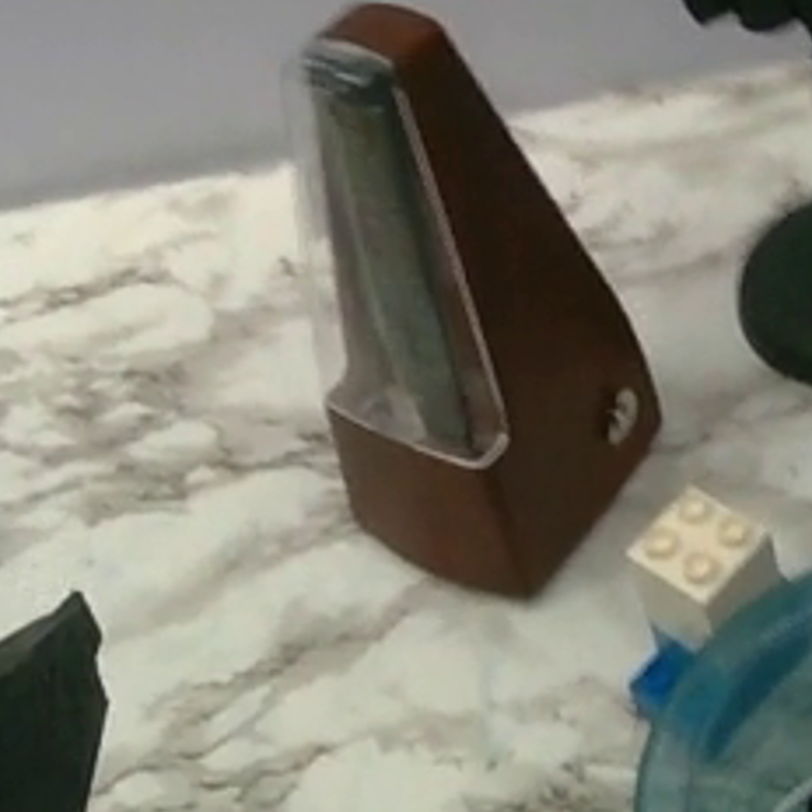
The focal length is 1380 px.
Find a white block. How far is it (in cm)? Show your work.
Pixel: (701, 558)
Endpoints: (644, 606), (751, 521)
Span in the image = √((751 - 644)² + (606 - 521)²) = 137 px
Actual span ≈ 4.3 cm
Depth = focal length · actual span / span in the image = 1380 · 4.3 / 137 = 43.3 cm
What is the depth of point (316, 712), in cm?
50.5
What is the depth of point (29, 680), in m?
0.128
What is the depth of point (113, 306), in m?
0.684
